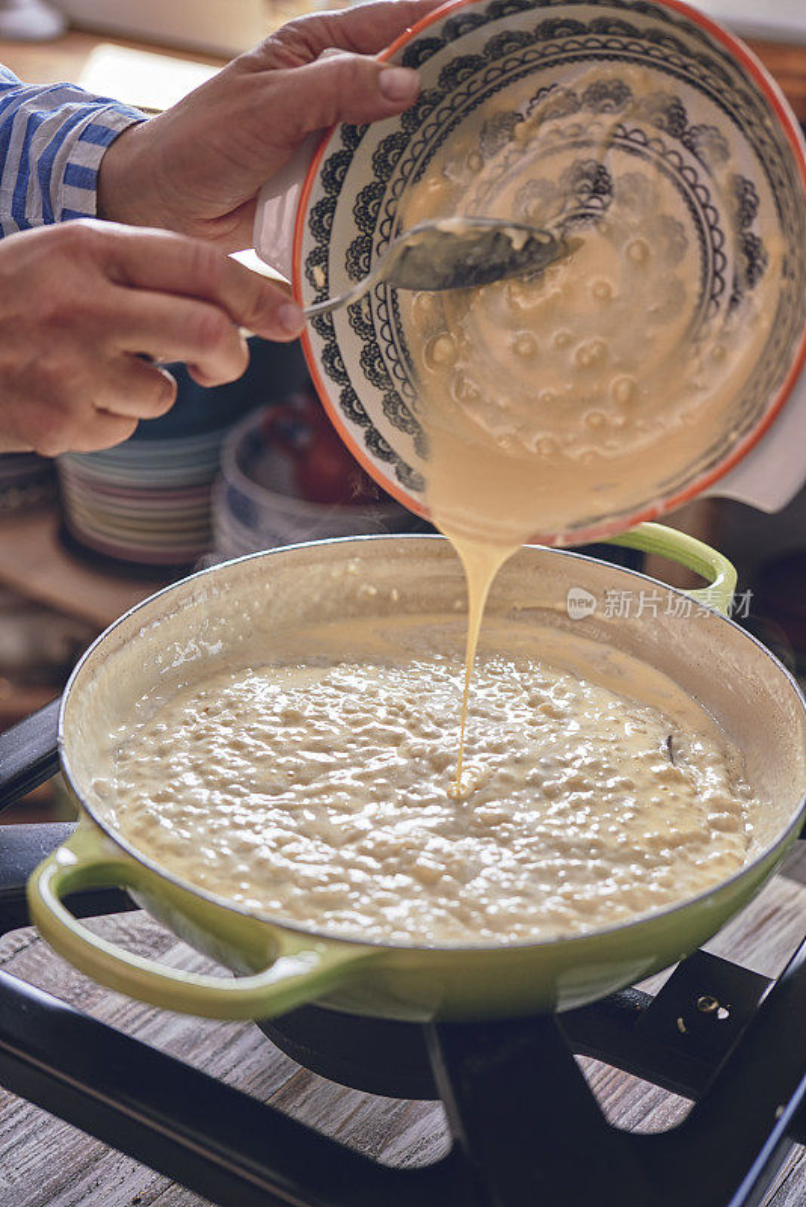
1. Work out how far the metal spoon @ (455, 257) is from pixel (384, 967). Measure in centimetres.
around 28.5 centimetres
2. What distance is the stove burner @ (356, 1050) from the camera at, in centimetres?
around 75.5 centimetres
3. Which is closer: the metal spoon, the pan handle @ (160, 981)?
the pan handle
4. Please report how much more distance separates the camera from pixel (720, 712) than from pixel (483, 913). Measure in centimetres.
around 15.0 centimetres
